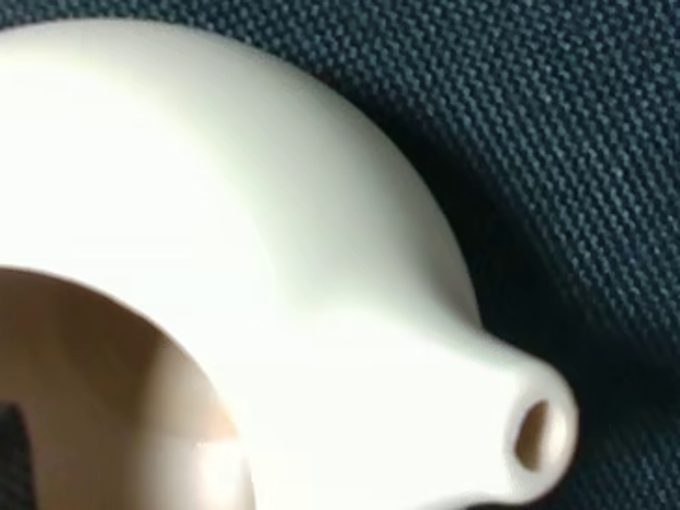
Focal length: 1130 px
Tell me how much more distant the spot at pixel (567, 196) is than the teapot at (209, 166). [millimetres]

43 mm.

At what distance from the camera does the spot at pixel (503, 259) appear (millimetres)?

161 mm.

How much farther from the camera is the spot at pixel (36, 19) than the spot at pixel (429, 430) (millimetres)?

56 mm.

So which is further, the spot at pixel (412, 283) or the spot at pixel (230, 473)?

The spot at pixel (230, 473).

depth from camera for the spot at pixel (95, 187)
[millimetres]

112 mm.

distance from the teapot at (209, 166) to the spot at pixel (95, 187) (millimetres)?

11 mm.

